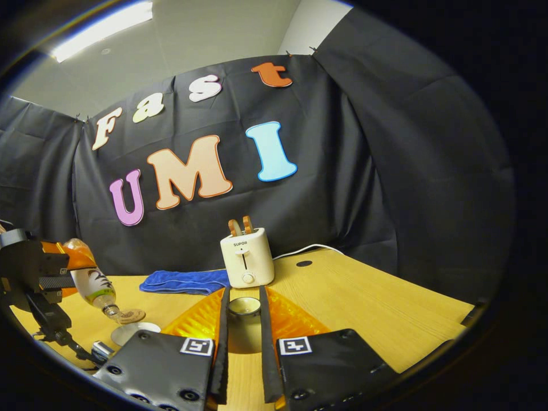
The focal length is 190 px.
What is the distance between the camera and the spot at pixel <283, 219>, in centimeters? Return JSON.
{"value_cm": 75.0}
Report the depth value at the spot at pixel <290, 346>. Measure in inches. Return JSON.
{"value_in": 2.2}
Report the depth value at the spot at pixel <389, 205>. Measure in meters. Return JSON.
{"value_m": 0.671}
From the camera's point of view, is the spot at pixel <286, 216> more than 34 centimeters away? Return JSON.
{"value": true}
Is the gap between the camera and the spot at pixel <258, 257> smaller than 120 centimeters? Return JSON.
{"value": true}
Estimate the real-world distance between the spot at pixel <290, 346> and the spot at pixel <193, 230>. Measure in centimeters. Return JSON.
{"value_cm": 81.8}
